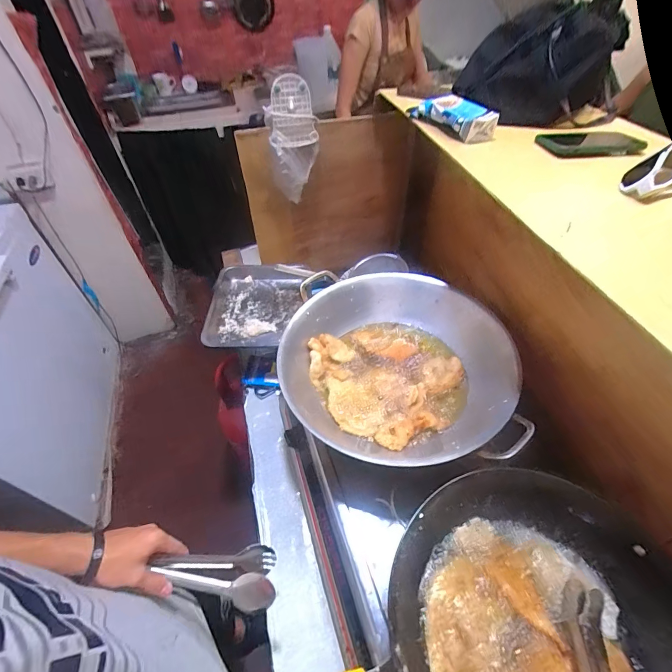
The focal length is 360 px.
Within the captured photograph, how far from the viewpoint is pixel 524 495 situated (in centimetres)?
53.0

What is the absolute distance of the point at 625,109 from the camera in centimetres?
97.9

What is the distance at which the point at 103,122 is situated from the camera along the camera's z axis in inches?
64.02

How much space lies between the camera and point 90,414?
1.71 m

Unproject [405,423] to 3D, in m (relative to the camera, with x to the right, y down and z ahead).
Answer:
(0.127, 0.160, 0.657)

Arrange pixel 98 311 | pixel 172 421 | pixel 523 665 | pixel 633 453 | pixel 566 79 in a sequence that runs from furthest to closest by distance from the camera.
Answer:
pixel 172 421 → pixel 98 311 → pixel 566 79 → pixel 633 453 → pixel 523 665

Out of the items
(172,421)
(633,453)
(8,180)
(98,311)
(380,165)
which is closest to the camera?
(633,453)

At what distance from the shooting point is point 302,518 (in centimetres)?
71.3

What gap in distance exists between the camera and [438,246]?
100.0cm

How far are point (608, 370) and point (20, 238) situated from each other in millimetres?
1745

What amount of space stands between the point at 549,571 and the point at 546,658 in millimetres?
98

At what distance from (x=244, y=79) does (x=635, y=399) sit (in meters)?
1.95

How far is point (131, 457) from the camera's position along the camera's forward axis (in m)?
1.75

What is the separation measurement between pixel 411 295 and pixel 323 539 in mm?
516

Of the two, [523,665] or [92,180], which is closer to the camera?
[523,665]

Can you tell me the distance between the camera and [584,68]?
1.898 feet

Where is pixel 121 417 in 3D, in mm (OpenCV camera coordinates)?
(-1069, 408, 1794)

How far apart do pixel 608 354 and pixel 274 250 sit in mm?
880

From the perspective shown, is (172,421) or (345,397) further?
(172,421)

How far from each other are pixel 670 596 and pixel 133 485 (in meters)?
1.91

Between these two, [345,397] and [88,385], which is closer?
[345,397]

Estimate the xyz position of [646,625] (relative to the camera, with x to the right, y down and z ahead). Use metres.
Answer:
(0.385, 0.359, 0.446)

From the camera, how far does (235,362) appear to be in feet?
4.09
